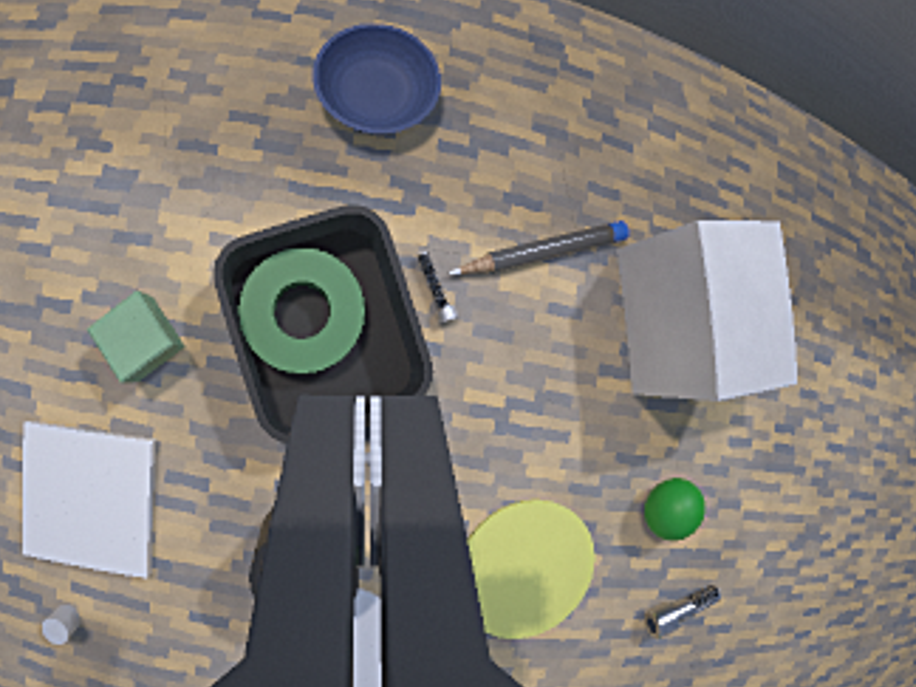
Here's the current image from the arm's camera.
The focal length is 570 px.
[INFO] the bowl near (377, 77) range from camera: 0.338 m
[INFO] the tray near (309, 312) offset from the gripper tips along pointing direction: 0.212 m
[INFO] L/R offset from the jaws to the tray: left: 0.036 m
